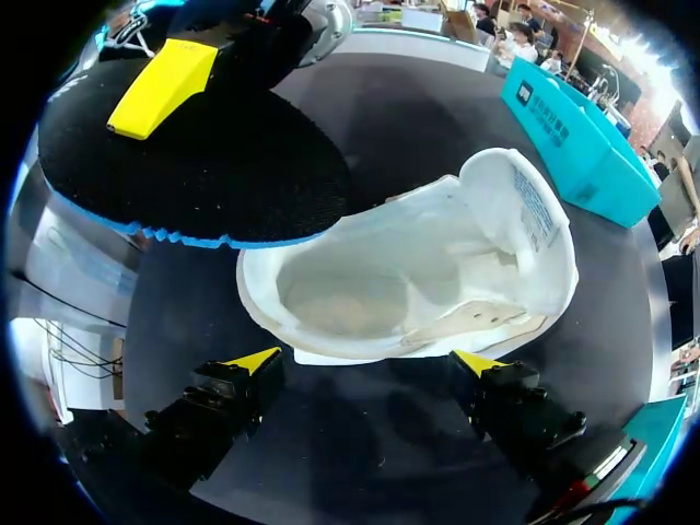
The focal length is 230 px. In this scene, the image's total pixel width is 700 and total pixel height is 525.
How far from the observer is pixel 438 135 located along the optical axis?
0.300 m

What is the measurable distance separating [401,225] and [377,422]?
161 mm

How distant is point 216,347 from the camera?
0.607 feet

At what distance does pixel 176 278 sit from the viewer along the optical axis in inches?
8.29

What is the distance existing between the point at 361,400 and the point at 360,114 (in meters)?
0.396

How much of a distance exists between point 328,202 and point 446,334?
0.080 meters

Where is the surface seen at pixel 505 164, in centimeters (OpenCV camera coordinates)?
(5.7, -4.2, 7.4)

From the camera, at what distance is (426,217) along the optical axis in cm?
13.3

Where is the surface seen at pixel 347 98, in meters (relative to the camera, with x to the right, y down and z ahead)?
(-0.034, -0.316, 0.342)

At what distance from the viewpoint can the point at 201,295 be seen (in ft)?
0.669

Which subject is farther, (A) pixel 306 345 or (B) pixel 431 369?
(B) pixel 431 369

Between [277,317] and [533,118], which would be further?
[533,118]

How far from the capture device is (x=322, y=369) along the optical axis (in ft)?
0.600

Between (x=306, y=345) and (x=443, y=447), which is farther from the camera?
(x=443, y=447)

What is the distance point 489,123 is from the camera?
32.9cm

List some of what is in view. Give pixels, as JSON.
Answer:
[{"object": "insole", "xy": [207, 153]}, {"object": "shoe", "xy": [439, 275]}]

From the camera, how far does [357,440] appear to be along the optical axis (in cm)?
15.9

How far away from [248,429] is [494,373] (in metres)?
0.095
